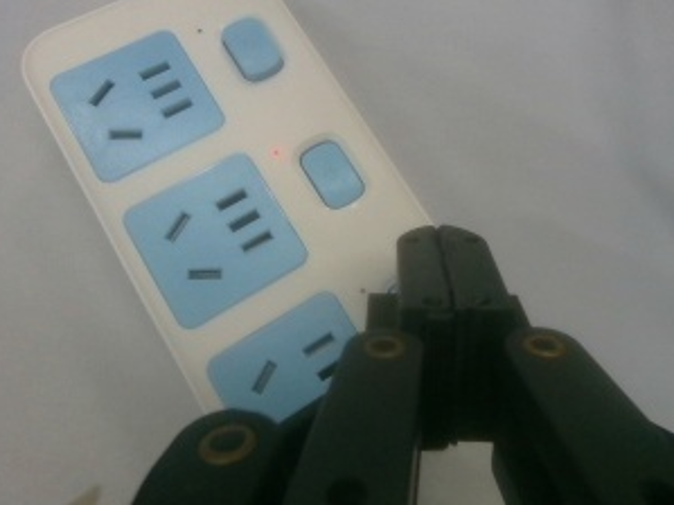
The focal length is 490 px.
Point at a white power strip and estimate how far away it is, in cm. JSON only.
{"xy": [253, 201], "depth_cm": 12.2}
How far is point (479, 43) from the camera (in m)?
0.176
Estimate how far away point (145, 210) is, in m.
0.118
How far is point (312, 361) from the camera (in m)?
0.114
